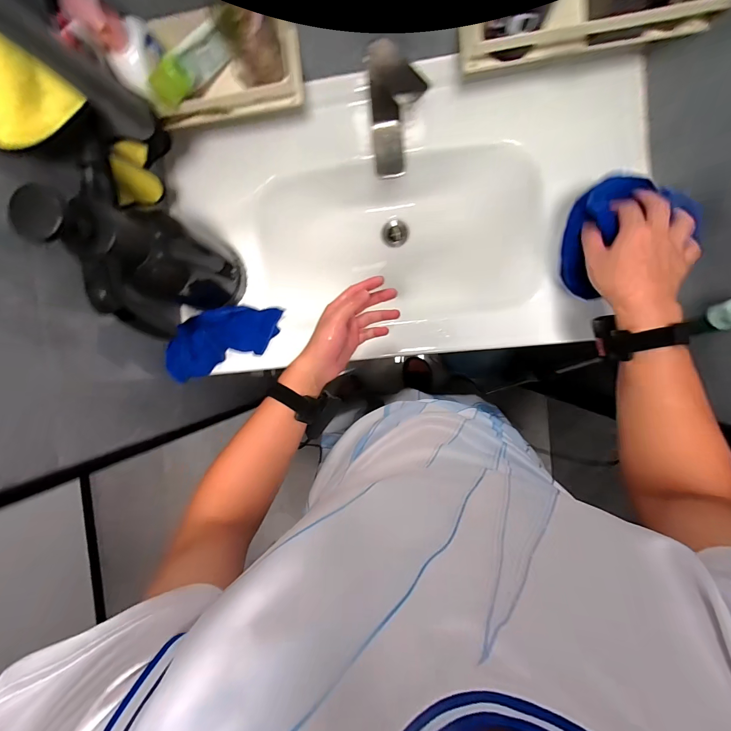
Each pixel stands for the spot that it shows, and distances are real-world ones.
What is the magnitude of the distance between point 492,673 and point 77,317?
1.772 feet

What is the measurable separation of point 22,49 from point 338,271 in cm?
52.3

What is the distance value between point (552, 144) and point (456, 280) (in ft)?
0.985

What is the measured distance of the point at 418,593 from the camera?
205 millimetres

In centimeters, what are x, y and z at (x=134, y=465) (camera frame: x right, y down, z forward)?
(-93.8, 40.7, 137.9)

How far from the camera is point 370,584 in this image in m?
0.217

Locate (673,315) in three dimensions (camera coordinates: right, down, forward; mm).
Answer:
(327, -53, 360)

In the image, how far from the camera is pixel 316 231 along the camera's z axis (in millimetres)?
701

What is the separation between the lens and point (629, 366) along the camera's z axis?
386mm

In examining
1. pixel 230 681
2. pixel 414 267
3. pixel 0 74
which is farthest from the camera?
pixel 414 267

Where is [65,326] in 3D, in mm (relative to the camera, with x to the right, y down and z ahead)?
(-368, -48, 416)

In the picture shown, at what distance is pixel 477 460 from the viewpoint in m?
0.376

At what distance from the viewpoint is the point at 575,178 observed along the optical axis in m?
0.647

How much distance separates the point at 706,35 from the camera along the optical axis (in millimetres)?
429

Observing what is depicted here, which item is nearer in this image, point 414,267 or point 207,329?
point 207,329

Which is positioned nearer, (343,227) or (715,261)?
(715,261)

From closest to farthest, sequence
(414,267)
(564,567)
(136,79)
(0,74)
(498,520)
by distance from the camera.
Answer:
1. (564,567)
2. (498,520)
3. (0,74)
4. (136,79)
5. (414,267)

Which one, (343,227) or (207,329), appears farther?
(343,227)

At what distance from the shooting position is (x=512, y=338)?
0.652 meters

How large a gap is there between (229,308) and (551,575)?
59.3 centimetres

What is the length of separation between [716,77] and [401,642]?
703 mm

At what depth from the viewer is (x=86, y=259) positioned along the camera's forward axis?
0.368 metres

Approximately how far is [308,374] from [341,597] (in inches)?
11.04
